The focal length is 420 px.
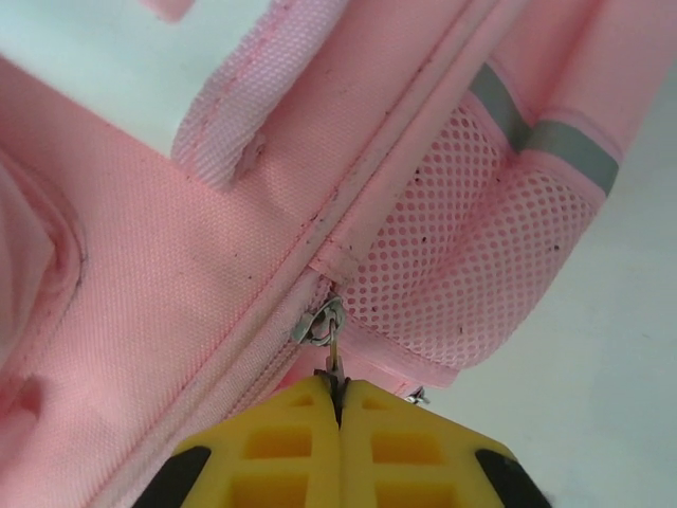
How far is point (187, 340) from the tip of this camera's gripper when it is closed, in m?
0.038

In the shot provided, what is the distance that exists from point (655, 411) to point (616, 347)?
3.3cm

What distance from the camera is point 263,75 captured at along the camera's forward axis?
82mm

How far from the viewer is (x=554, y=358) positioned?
0.184m

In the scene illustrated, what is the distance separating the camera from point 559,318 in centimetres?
18.3

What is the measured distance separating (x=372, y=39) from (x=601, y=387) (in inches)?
7.08

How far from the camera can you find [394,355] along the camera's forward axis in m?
0.109

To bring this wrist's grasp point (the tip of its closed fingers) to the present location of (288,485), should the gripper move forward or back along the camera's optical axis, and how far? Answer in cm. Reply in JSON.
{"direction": "back", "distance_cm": 3.5}

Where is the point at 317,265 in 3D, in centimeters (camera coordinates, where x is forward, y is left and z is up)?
(9.4, 0.4, -0.2)

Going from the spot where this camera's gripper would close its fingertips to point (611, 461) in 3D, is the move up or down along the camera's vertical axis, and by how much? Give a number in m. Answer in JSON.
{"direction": "down", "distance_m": 0.060}

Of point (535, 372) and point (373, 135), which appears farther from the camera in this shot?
point (535, 372)

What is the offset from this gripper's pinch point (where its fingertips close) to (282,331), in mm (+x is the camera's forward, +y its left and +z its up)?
(0, 13, 16)

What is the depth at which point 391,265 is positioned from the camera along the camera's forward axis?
10.1cm

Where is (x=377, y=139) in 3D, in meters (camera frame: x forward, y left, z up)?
(0.091, -0.009, 0.025)

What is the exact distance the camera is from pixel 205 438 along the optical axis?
6.6 cm

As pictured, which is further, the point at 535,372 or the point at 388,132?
the point at 535,372

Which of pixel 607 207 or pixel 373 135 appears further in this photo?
pixel 607 207

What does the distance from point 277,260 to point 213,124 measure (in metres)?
0.031

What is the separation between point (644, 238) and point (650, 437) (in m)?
0.089

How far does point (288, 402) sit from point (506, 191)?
0.252ft

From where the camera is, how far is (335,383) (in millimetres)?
87

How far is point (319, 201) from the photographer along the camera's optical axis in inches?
3.61

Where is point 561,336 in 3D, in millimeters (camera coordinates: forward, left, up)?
(183, -100, -36)

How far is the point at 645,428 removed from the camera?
184mm

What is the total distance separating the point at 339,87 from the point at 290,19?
17mm
